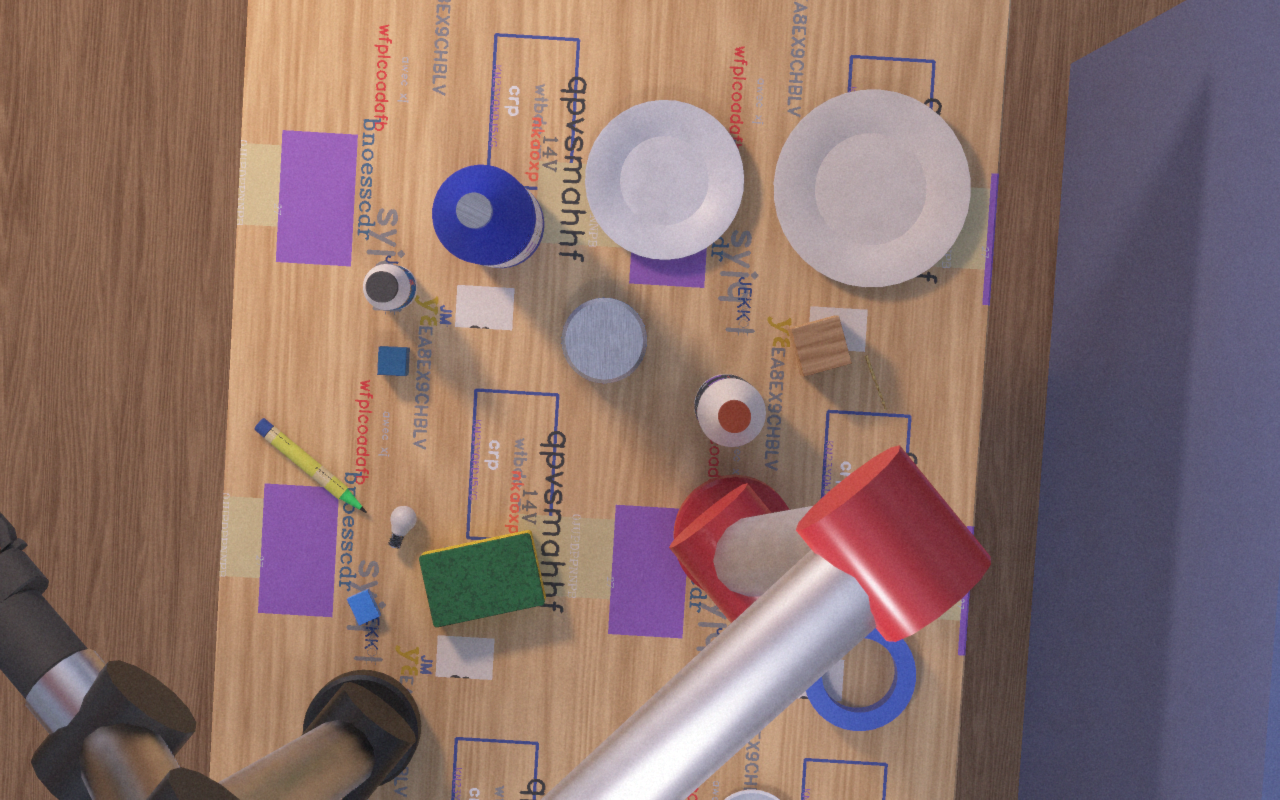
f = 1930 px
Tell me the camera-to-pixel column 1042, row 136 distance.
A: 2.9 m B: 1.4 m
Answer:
A: 2.9 m
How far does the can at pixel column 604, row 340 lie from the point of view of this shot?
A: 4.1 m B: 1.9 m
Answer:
B: 1.9 m
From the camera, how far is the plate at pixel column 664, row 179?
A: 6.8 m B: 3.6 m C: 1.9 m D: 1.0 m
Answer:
C: 1.9 m
